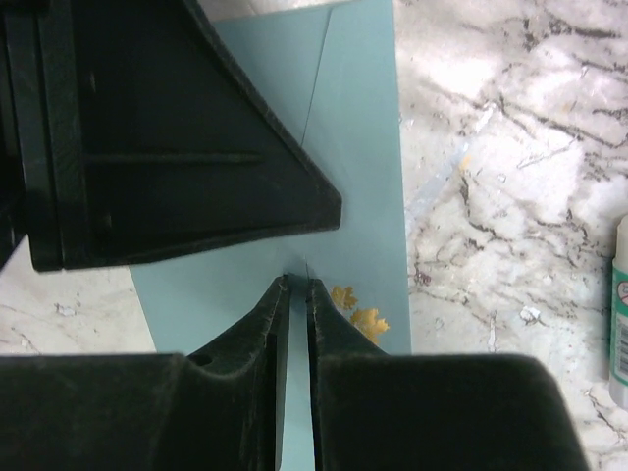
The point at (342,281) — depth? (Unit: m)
0.151 m
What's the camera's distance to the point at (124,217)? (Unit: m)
0.092 m
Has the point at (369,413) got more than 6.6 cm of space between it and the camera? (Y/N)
N
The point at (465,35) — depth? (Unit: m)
0.117 m
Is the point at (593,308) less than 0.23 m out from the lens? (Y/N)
Y
